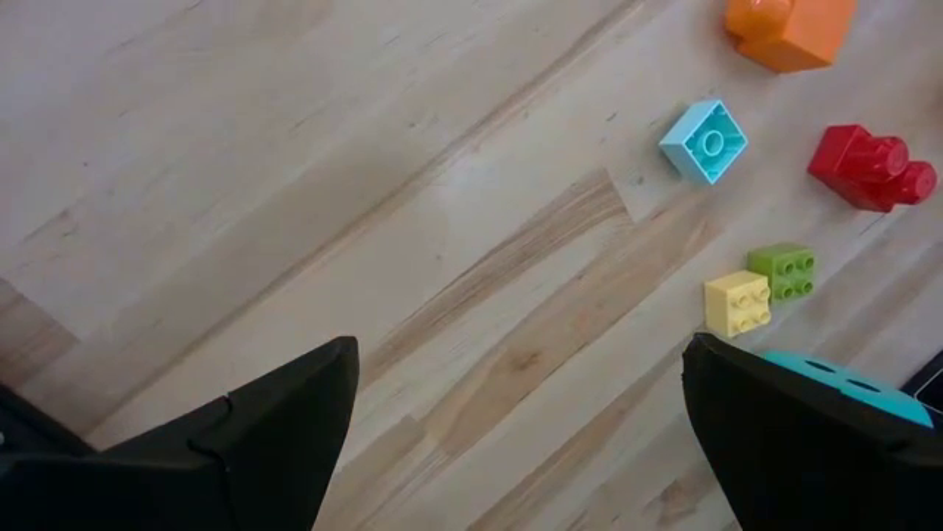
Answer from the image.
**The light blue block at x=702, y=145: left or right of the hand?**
right

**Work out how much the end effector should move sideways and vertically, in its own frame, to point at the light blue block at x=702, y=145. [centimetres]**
right 11.0 cm and up 3.2 cm

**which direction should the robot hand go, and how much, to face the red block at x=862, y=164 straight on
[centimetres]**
right 22.0 cm and up 1.8 cm

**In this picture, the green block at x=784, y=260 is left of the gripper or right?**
right

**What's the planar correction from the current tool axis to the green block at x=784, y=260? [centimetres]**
right 17.9 cm and down 3.8 cm

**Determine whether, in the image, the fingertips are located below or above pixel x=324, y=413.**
above

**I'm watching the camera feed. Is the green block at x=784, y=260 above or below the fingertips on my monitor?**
above

